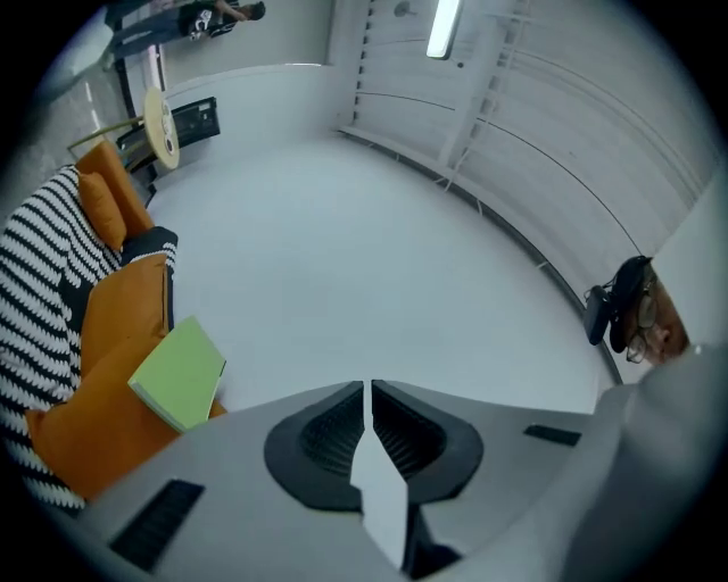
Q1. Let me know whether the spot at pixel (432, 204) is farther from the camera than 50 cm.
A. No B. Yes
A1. B

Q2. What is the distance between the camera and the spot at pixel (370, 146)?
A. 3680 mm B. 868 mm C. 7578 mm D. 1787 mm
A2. D

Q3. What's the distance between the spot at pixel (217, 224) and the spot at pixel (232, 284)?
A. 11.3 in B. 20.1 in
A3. B

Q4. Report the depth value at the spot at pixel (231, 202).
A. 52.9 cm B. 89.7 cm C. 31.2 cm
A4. B

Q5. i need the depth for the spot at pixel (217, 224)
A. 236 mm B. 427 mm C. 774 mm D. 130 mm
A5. C

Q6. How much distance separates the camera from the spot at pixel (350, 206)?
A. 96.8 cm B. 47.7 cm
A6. A

